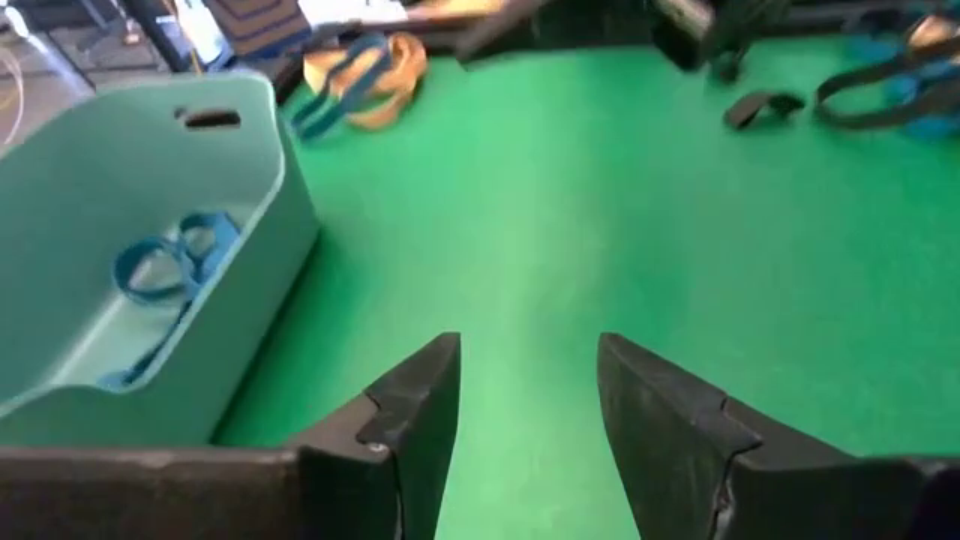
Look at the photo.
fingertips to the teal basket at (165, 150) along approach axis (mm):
298
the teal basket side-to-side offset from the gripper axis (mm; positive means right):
-266
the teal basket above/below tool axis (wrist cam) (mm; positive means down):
-17
